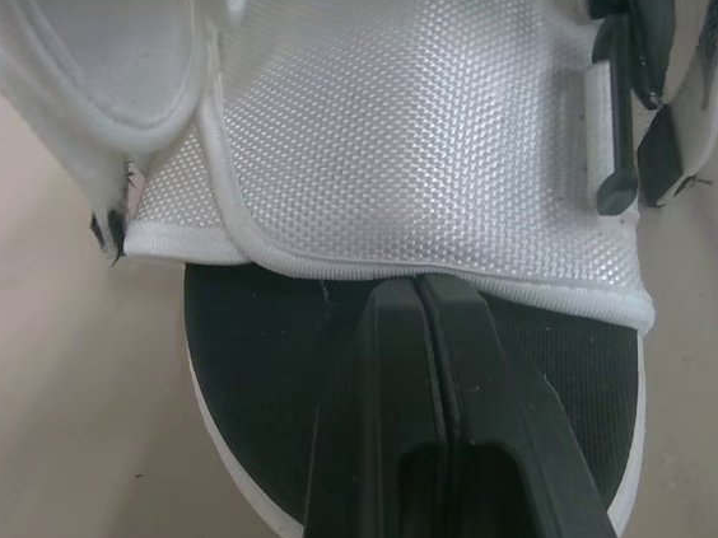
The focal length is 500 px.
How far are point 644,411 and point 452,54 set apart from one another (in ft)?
0.248

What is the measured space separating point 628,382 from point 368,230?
55 millimetres

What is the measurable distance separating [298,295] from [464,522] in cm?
5.1

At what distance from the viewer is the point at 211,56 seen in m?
0.112

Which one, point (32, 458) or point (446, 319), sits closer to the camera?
point (446, 319)

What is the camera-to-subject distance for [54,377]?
0.113 metres

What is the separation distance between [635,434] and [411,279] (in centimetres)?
4.7

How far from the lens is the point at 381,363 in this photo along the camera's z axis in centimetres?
6.1

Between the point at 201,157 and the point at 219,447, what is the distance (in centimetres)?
5.8

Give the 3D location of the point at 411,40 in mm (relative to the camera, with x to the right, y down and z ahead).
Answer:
(11, -46, 99)

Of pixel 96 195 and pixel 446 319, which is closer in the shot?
pixel 446 319

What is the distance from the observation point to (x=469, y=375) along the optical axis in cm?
6.1

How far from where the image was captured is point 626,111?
0.285 ft

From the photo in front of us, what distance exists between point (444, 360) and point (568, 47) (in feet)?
0.237

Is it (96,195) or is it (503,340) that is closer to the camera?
(503,340)

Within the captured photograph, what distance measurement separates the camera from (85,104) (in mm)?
75

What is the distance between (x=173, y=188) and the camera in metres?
0.105

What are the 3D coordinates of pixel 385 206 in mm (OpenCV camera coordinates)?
(5, -11, 87)

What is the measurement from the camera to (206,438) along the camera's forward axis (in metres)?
0.093

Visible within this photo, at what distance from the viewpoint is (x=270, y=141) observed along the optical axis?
0.101 m

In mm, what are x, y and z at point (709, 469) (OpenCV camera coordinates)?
(61, 35, 84)
